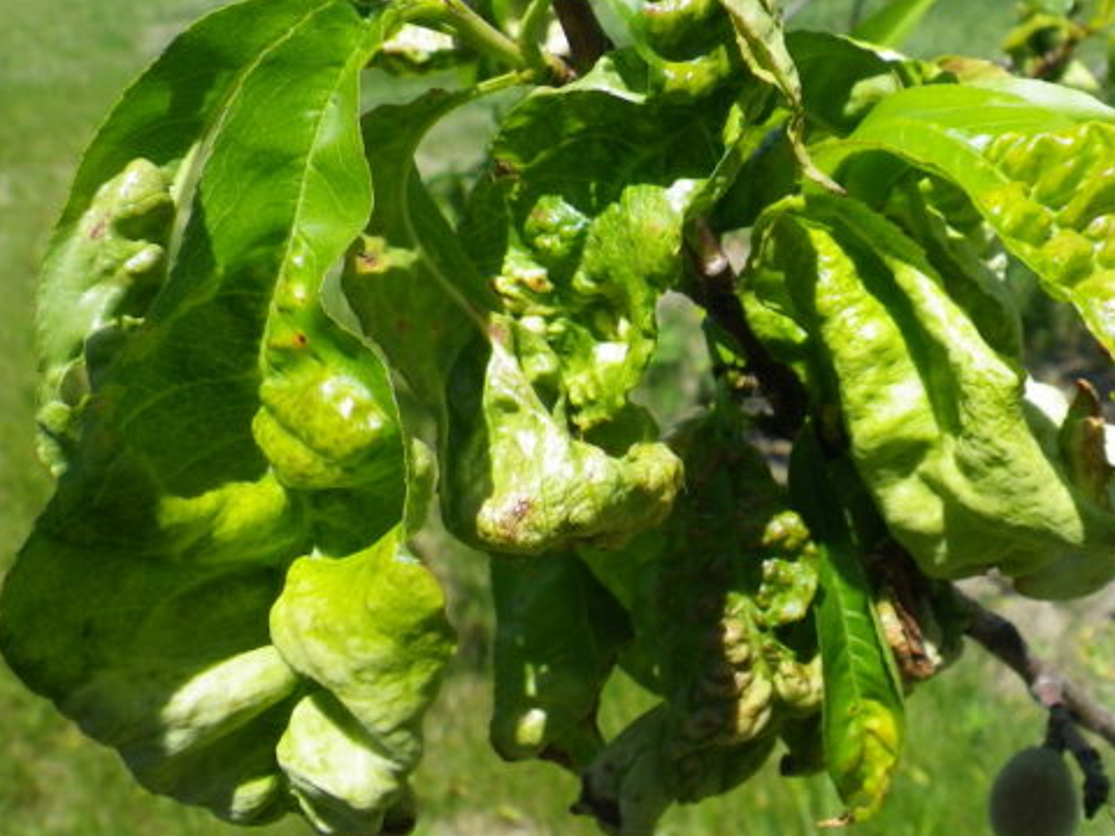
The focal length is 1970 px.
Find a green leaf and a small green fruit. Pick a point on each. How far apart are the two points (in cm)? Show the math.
Green leaf: pixel (231, 442), depth ≈ 22.5 cm
Small green fruit: pixel (1034, 806), depth ≈ 35.3 cm
Difference in the image plane ≈ 13.8 cm
Depth difference = 35.3 - 22.5 = 12.8 cm
Straight-line distance = sqrt(difference in the image plane^2 + depth difference^2) = sqrt(13.8^2 + 12.8^2) = 18.8 cm
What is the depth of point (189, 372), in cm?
22.2
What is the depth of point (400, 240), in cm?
23.6
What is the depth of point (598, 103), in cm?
23.5
